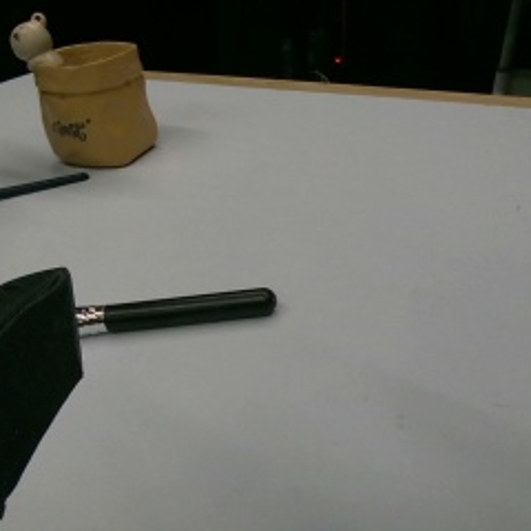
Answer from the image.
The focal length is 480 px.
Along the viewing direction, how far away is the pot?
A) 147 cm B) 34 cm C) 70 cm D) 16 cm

B) 34 cm

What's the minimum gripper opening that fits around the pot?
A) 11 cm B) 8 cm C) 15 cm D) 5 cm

B) 8 cm

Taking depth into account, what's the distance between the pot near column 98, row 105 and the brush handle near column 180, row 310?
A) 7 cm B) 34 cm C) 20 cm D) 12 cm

C) 20 cm

